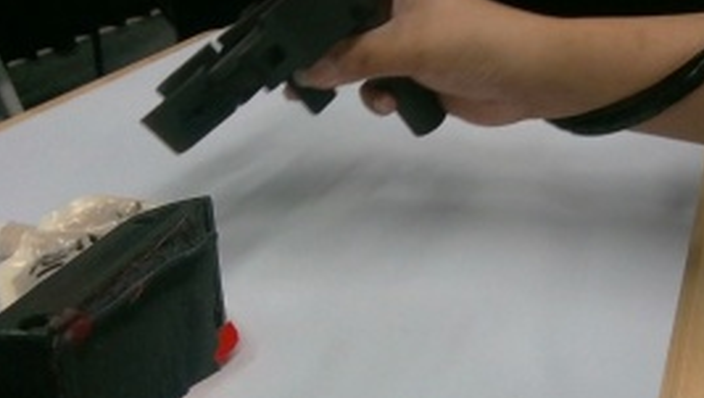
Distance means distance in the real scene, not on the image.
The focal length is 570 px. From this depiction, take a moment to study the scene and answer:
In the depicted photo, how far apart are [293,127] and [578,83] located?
251 millimetres

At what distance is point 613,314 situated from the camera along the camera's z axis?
28.2cm

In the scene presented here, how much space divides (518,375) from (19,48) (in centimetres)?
248.7

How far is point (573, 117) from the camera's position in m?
0.282

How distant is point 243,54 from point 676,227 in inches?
10.66

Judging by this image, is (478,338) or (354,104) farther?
(354,104)

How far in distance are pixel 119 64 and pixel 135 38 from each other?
267mm

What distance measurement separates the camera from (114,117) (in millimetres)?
495

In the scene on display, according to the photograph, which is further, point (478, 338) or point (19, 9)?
point (19, 9)

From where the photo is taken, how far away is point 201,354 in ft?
0.291

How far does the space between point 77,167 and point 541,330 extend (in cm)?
33.9

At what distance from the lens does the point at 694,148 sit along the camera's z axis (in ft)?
1.328

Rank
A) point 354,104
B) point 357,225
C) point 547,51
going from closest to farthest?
point 547,51 < point 357,225 < point 354,104

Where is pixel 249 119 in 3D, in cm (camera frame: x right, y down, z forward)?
(-8.1, -6.4, 48.0)

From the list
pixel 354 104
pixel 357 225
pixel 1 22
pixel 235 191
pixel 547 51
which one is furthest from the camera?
pixel 1 22

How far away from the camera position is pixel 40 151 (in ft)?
1.494

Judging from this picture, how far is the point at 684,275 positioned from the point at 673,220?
51 mm

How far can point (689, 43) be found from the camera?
0.248 m

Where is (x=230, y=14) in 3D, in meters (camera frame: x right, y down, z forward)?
(-0.316, -0.493, 1.593)

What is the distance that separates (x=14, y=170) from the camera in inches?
17.19

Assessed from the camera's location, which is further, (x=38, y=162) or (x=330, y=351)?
(x=38, y=162)

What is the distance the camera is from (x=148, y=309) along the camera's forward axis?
0.076 meters

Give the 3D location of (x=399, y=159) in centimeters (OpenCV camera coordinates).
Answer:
(3.6, -2.9, 41.6)
